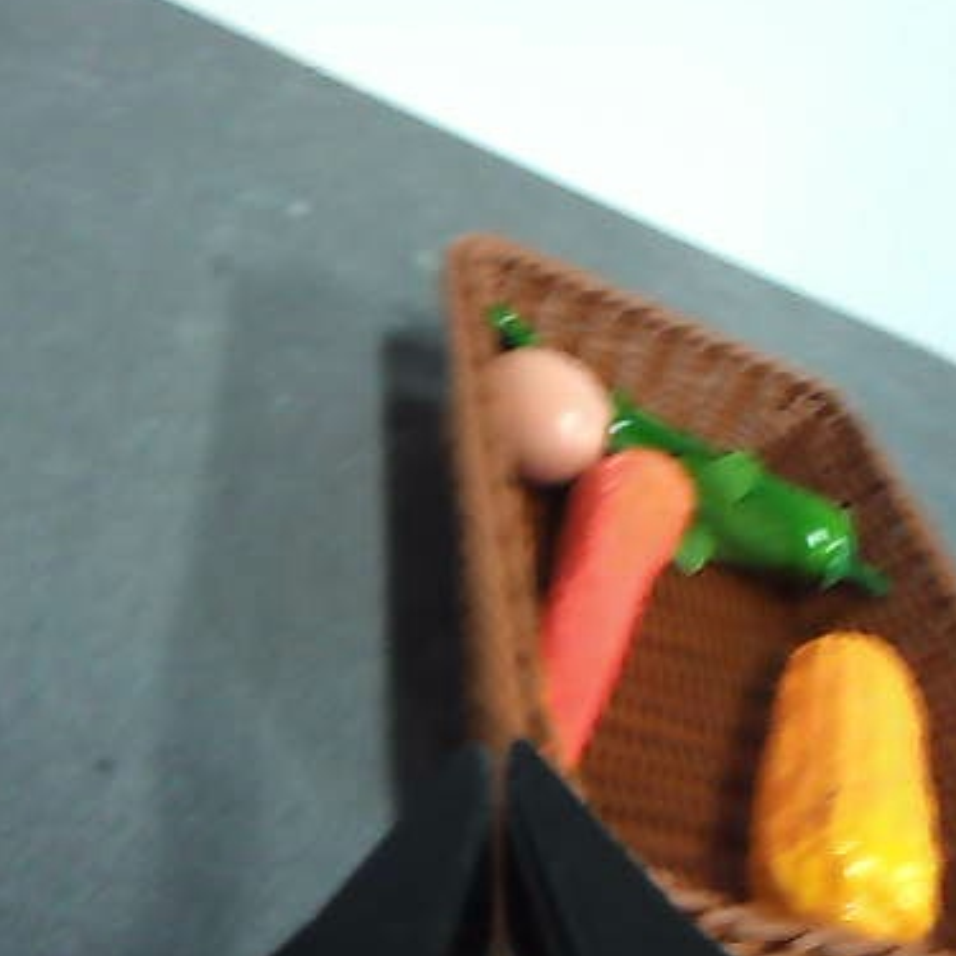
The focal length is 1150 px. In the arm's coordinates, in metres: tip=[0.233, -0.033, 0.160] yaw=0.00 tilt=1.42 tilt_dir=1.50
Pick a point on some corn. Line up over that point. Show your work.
Corn: at (852, 786)
Where the gripper would land: below the image
Offset right in the image ≈ 0.135 m
Offset up in the image ≈ 0.129 m
Image right, in the arm's axes = (cos(yaw), sin(yaw)) = (cos(0.00), sin(0.00)) = (1.000, 0.000)
Image up, in the arm's axes = (-sin(yaw), cos(yaw)) = (0.000, 1.000)
Move = offset right * image right + offset up * image up = 0.135 * (1.000, 0.000) + 0.129 * (0.000, 1.000) = (0.135, 0.129) m
Goal = tip + move = (0.233, -0.033) + (0.135, 0.129) = (0.368, 0.096) m
Length of the move = sqrt(0.135^2 + 0.129^2) = 0.187 m
Lined up before moving (within 0.02 m)? 0.187 >= 0.02, so no
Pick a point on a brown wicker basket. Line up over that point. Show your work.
Brown wicker basket: at (506, 523)
Where the gripper would land: below the image
Offset right in the image ≈ 0.030 m
Offset up in the image ≈ 0.165 m
Image right, in the arm's axes = (cos(yaw), sin(yaw)) = (cos(0.00), sin(0.00)) = (1.000, 0.000)
Image up, in the arm's axes = (-sin(yaw), cos(yaw)) = (0.000, 1.000)
Move = offset right * image right + offset up * image up = 0.030 * (1.000, 0.000) + 0.165 * (0.000, 1.000) = (0.030, 0.165) m
Goal = tip + move = (0.233, -0.033) + (0.030, 0.165) = (0.263, 0.132) m
Length of the move = sqrt(0.030^2 + 0.165^2) = 0.168 m
Lined up before moving (within 0.02 m)? 0.168 >= 0.02, so no
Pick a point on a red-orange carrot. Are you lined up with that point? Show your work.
Red-orange carrot: at (602, 595)
Where the gripper would land: below the image
Offset right in the image ≈ 0.070 m
Offset up in the image ≈ 0.183 m
Image right, in the arm's axes = (cos(yaw), sin(yaw)) = (cos(0.00), sin(0.00)) = (1.000, 0.000)
Image up, in the arm's axes = (-sin(yaw), cos(yaw)) = (0.000, 1.000)
Move = offset right * image right + offset up * image up = 0.070 * (1.000, 0.000) + 0.183 * (0.000, 1.000) = (0.070, 0.183) m
Goal = tip + move = (0.233, -0.033) + (0.070, 0.183) = (0.303, 0.150) m
Length of the move = sqrt(0.070^2 + 0.183^2) = 0.196 m
Lined up (within 0.02 m)? 0.196 >= 0.02, so no
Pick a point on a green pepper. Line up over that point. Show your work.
Green pepper: at (758, 518)
Where the gripper would land: below the image
Offset right in the image ≈ 0.138 m
Offset up in the image ≈ 0.267 m
Image right, in the arm's axes = (cos(yaw), sin(yaw)) = (cos(0.00), sin(0.00)) = (1.000, 0.000)
Image up, in the arm's axes = (-sin(yaw), cos(yaw)) = (0.000, 1.000)
Move = offset right * image right + offset up * image up = 0.138 * (1.000, 0.000) + 0.267 * (0.000, 1.000) = (0.138, 0.267) m
Goal = tip + move = (0.233, -0.033) + (0.138, 0.267) = (0.371, 0.234) m
Length of the move = sqrt(0.138^2 + 0.267^2) = 0.301 m
Lined up before moving (within 0.02 m)? 0.301 >= 0.02, so no
